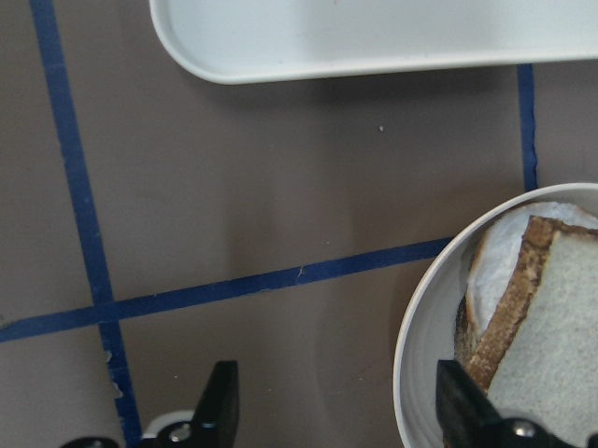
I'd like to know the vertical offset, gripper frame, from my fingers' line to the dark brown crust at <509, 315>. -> 11 millimeters up
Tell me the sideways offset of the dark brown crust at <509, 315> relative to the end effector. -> 85 millimeters right
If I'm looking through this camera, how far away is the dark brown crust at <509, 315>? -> about 202 millimeters
